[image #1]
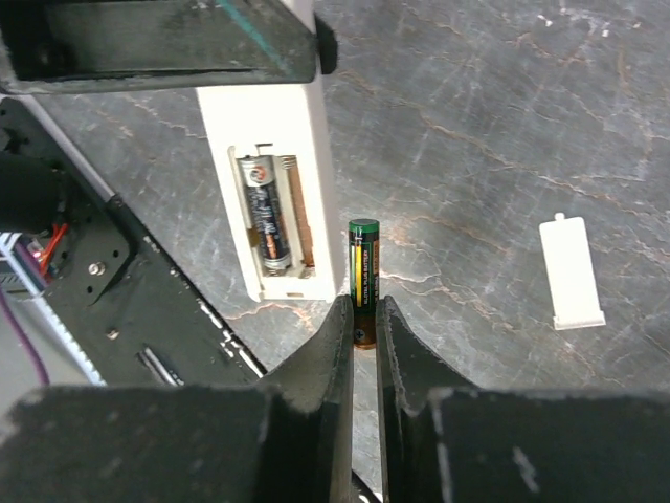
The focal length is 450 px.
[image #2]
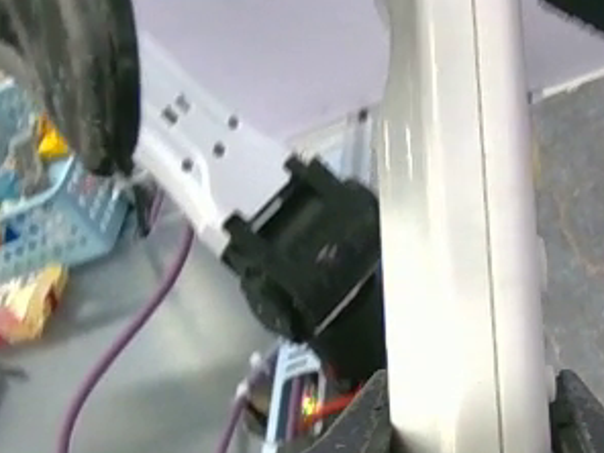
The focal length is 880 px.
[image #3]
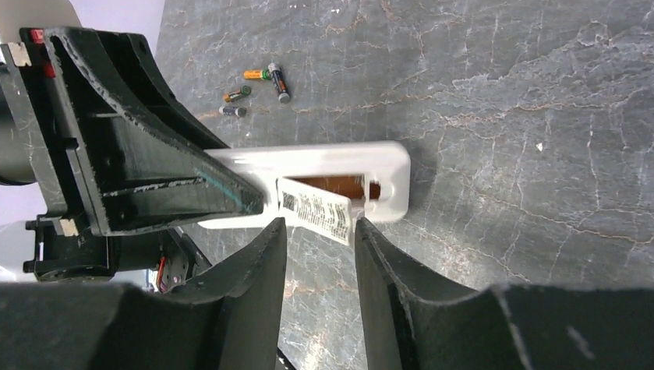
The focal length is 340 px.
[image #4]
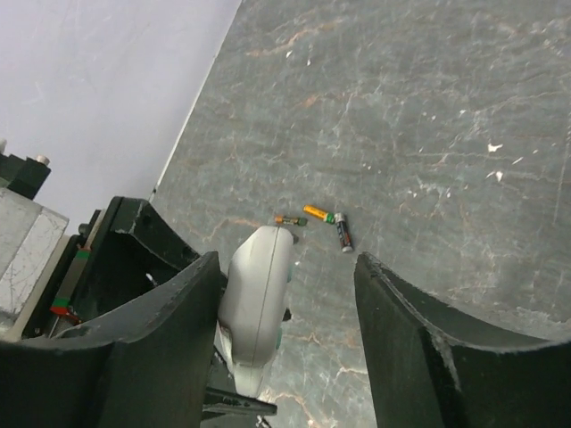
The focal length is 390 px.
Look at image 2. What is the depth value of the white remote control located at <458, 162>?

It's about 0.109 m away.

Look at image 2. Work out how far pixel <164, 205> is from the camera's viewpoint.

Depth: 0.883 m.

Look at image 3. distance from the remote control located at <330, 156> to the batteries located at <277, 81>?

That's roughly 0.149 m.

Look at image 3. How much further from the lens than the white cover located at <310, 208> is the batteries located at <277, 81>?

By about 0.136 m.

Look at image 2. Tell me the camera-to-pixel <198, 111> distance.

0.488 m or so.

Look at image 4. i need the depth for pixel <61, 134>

0.646 m from the camera.

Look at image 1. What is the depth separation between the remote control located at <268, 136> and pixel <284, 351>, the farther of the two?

That's about 0.178 m.

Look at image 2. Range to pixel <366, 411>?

Somewhere near 0.120 m.

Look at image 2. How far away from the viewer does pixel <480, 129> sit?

Maybe 0.109 m.

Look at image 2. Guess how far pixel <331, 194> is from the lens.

0.495 m.

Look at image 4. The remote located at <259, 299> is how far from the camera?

That's 0.128 m.

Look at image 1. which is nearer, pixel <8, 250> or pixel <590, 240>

Looks like pixel <590, 240>.

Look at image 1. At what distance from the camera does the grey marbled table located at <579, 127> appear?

Estimated at 0.245 m.

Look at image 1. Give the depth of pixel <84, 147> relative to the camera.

Estimated at 0.396 m.

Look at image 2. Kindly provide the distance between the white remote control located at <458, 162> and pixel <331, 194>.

The distance is about 0.386 m.

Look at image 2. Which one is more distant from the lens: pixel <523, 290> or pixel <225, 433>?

Pixel <225, 433> is further.

